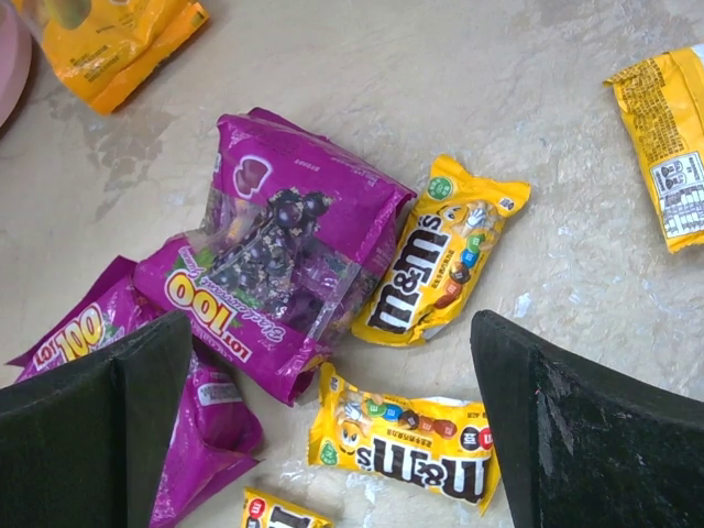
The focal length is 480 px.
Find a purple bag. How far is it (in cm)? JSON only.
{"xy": [270, 275], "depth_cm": 26.1}
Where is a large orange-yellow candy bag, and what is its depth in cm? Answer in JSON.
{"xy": [108, 39], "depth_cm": 38.8}
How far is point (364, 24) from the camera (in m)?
0.368
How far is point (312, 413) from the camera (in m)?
0.322
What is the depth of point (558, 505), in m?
0.092
